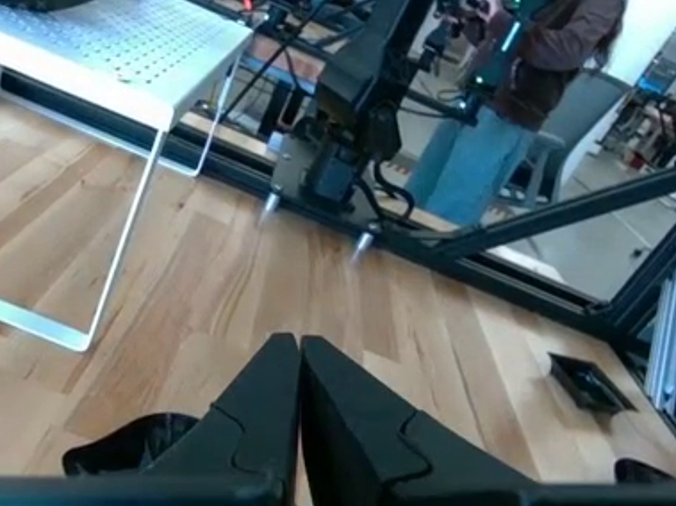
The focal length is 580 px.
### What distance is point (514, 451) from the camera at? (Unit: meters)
It's roughly 0.432 m from the lens.

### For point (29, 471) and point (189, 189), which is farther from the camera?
Point (189, 189) is further away.

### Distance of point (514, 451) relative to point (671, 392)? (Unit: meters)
Approximately 0.273 m.

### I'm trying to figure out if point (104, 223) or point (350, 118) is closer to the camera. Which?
Point (104, 223) is closest.

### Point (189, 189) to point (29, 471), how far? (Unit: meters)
About 0.359 m, straight-line.

